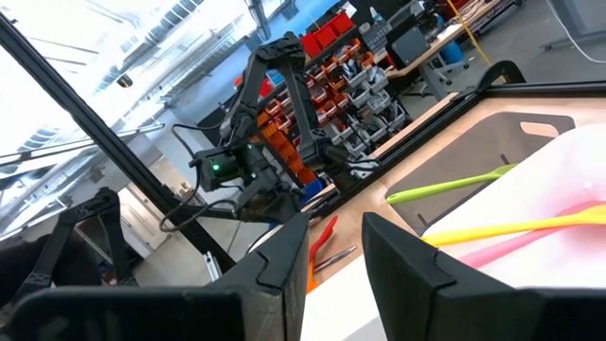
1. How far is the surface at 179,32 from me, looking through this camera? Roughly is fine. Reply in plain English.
The surface at 179,32 sits about 3.9 metres away.
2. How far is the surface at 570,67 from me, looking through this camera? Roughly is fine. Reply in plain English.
The surface at 570,67 sits about 2.2 metres away.
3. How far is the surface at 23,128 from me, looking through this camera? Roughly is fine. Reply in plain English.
The surface at 23,128 sits about 3.6 metres away.
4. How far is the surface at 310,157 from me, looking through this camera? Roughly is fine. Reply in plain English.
The surface at 310,157 sits about 0.7 metres away.
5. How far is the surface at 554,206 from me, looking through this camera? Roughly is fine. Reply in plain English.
The surface at 554,206 sits about 0.3 metres away.
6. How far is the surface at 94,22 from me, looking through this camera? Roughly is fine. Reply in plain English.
The surface at 94,22 sits about 3.1 metres away.
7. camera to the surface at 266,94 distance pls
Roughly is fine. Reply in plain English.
Around 2.3 metres.
